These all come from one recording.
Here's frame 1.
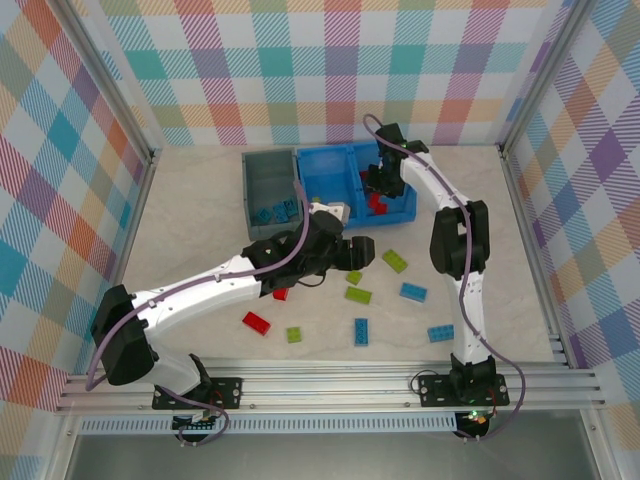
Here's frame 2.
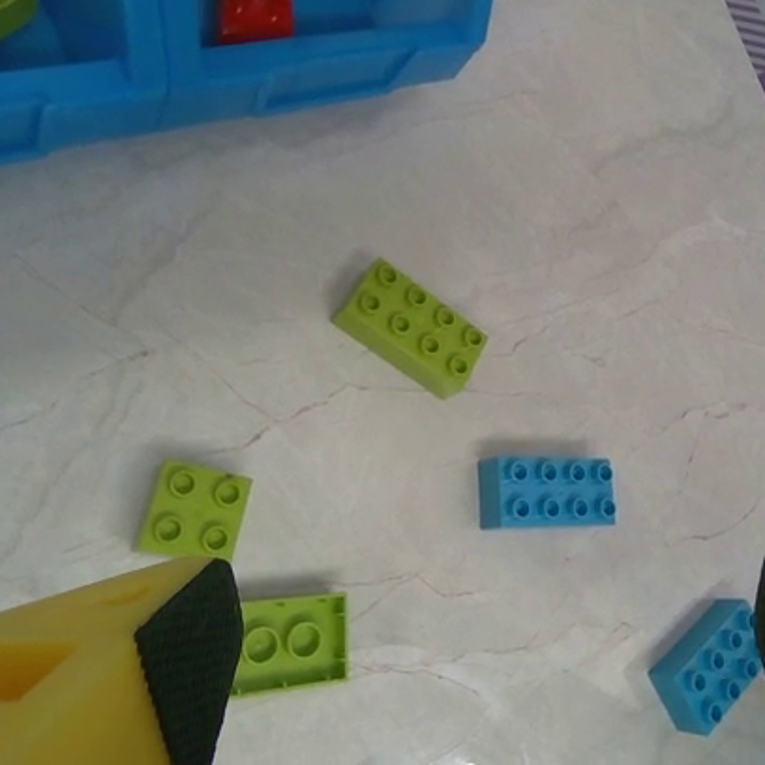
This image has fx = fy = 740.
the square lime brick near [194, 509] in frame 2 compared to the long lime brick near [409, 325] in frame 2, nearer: the square lime brick
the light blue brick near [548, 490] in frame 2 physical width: 32 mm
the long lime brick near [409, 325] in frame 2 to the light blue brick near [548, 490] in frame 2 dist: 98 mm
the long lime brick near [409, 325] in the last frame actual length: 64 mm
